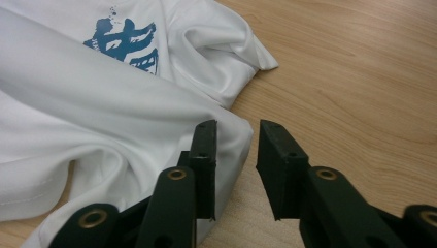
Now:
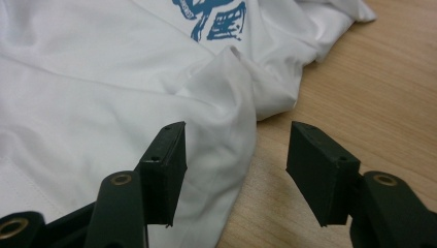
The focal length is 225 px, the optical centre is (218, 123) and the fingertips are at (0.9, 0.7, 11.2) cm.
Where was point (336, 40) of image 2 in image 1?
[240, 91]
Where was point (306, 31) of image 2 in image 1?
[213, 82]
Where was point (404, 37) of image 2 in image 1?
[300, 84]
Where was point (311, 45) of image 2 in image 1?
[215, 99]
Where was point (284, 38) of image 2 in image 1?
[192, 90]
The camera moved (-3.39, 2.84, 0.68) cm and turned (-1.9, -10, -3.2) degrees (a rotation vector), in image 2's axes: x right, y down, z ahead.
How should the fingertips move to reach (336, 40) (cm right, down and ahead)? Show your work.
In image 1: (240, 91)
Lens distortion: small
Corrected for the turn = (240, 91) rotated by (1.9, 10, 3.2) degrees = (283, 85)
Shift in x = 283 − 336 = -53 px
Pixels from centre = 283 − 218 = 65 px
Depth = (focal length × move right − pixels from centre × move ahead) ÷ shift = (225 × (-3.39) − 65 × 0.68) ÷ (-53) = (-762.75 − 44.2) ÷ (-53) = -806.95 ÷ (-53) = 15.2 cm
Right of the camera = (x − centre x) × depth ÷ focal length = (336 − 218) × 15.2 ÷ 225 = 8.0 cm
Down from the camera = (y − centre y) × depth ÷ focal length = (40 − 123) × 15.2 ÷ 225 = -5.6 cm
From the fingertips = (right, down, depth) − fingertips = (8.0, -5.6, 15.2) − (0.9, 0.7, 11.2) = (7.1, -6.3, 4.0) cm
Is that point where the fingertips would close? no
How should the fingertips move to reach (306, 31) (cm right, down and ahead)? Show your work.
In image 1: (213, 82)
Lens distortion: small
Corrected for the turn = (213, 82) rotated by (1.9, 10, 3.2) degrees = (255, 75)
Shift in x = 255 − 306 = -51 px
Pixels from centre = 255 − 218 = 37 px
Depth = (focal length × move right − pixels from centre × move ahead) ÷ shift = (225 × (-3.39) − 37 × 0.68) ÷ (-51) = (-762.75 − 25.16) ÷ (-51) = -787.91 ÷ (-51) = 15.4 cm
Right of the camera ≈ 6.2 cm
Down from the camera ≈ -6.4 cm
From the fingertips = (right, down, depth) − fingertips = (6.2, -6.4, 15.4) − (0.9, 0.7, 11.2) = (5.3, -7.1, 4.2) cm
Is that point where the fingertips would close? no
